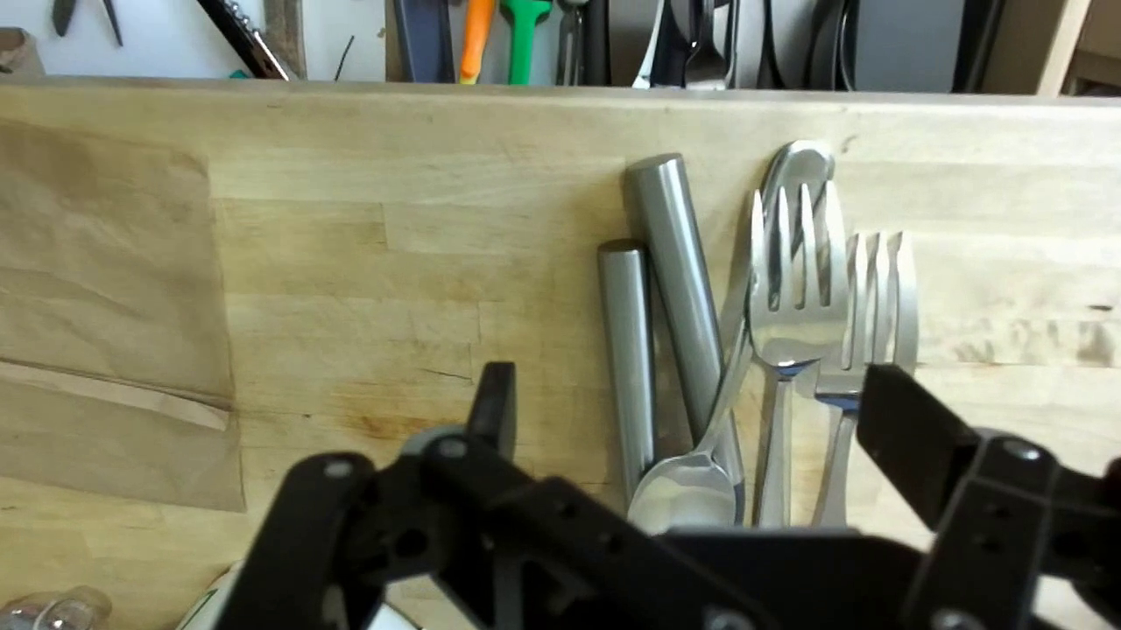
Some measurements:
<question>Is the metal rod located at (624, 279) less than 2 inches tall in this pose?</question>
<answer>Yep</answer>
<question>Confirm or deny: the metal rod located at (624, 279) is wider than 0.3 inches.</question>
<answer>Yep</answer>
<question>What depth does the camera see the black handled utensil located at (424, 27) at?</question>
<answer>Approx. 15.5 inches</answer>
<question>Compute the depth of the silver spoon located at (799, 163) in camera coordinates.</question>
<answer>Approx. 10.1 inches</answer>
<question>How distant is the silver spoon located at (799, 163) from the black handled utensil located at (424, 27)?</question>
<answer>Approx. 10.0 inches</answer>
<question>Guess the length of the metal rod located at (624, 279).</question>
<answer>Approx. 4.4 inches</answer>
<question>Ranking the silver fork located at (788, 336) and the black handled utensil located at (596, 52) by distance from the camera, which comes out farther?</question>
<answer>The black handled utensil</answer>
